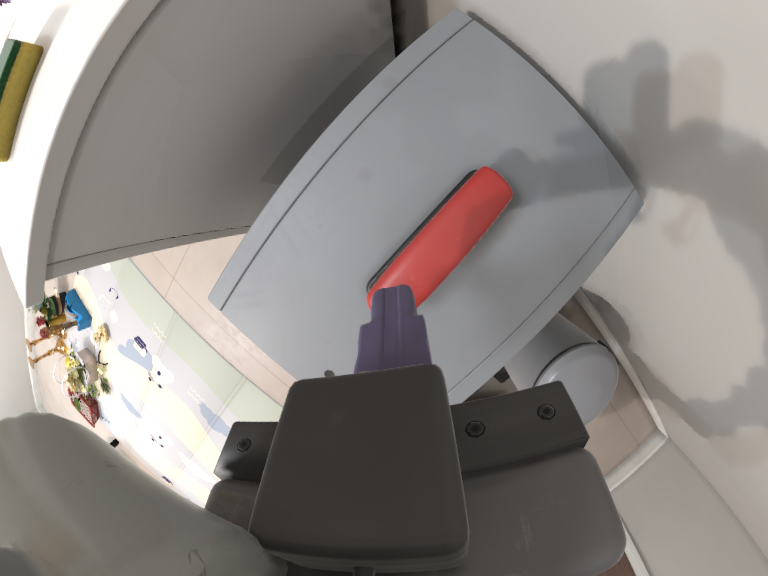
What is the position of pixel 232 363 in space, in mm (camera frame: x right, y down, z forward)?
(-585, 292, 1027)

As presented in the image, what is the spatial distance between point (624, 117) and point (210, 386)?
141.8 centimetres

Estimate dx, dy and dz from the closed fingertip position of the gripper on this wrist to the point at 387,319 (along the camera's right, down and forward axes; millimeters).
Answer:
(-5, 2, -32)

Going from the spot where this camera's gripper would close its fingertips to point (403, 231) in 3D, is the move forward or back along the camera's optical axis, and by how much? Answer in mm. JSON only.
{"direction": "forward", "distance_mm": 97}

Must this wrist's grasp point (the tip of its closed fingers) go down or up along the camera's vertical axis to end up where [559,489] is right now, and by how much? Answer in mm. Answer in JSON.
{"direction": "down", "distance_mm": 28}

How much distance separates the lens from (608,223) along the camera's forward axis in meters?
0.236

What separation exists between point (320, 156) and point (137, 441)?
2145mm

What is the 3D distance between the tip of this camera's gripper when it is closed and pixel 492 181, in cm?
12.1

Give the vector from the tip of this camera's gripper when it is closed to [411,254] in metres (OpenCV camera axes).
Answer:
(0.012, -0.034, 0.044)

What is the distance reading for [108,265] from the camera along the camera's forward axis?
0.973 meters

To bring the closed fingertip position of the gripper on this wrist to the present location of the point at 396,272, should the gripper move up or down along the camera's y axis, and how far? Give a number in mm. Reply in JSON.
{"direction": "up", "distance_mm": 22}

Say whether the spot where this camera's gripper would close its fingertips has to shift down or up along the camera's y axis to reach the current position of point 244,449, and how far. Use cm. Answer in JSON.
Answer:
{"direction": "down", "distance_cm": 3.3}

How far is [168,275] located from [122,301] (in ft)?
1.266

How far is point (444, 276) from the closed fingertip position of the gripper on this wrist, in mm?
63

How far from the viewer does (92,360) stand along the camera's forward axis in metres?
1.096

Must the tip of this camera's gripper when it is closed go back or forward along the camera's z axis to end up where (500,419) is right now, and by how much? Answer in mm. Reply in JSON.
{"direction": "back", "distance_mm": 96}

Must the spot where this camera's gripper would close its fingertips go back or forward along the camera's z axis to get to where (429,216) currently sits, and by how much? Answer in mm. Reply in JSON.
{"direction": "forward", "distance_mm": 85}

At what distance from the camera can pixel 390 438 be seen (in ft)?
0.136

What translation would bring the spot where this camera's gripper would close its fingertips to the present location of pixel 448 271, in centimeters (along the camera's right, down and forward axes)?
(3.8, -2.3, 4.7)

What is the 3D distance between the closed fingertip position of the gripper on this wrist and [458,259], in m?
0.071
